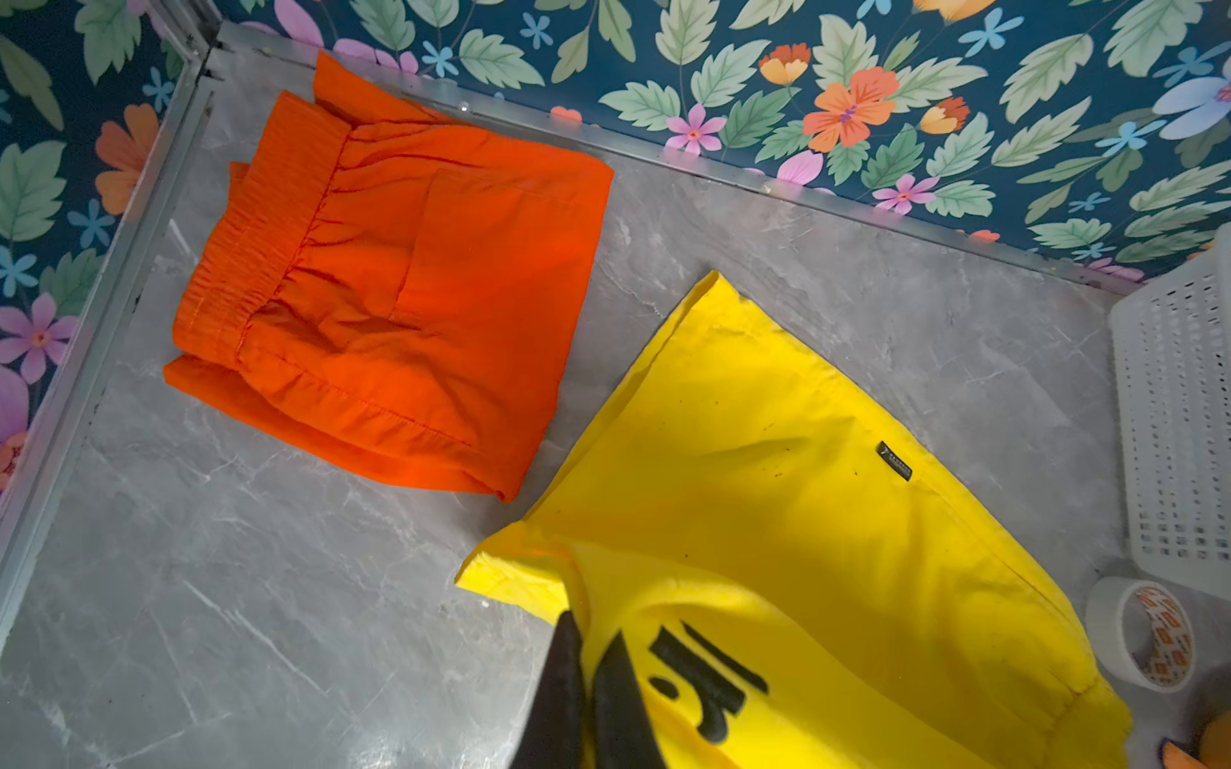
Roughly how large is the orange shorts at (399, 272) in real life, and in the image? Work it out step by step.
Actual size ~ 27.2 cm
Edge pixels: (328, 460), (457, 122)
Size in pixels = sqrt((457 - 328)**2 + (460 - 122)**2) = 362 px
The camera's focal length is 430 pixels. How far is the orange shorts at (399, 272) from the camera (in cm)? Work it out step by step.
Depth = focal length * actual size / size in pixels = 430 * 27.2 / 362 = 32.3 cm
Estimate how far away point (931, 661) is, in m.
0.370
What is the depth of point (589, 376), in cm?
38.1
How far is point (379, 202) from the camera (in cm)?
33.8
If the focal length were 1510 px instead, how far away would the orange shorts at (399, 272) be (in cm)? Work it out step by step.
Depth = focal length * actual size / size in pixels = 1510 * 27.2 / 362 = 113.5 cm
